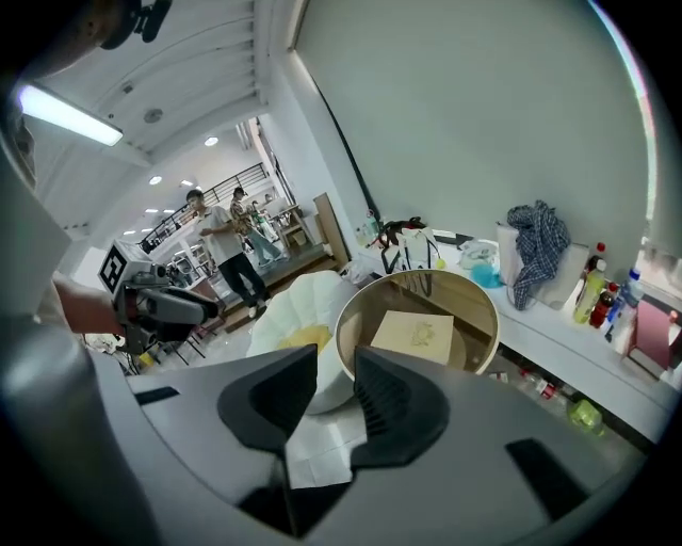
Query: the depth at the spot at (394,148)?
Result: Approximately 0.877 m.
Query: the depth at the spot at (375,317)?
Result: Approximately 0.841 m.
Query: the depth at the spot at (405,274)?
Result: Approximately 0.824 m.
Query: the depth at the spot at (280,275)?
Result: Approximately 2.375 m.
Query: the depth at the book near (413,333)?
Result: Approximately 0.441 m.
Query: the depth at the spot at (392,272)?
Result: Approximately 1.229 m.
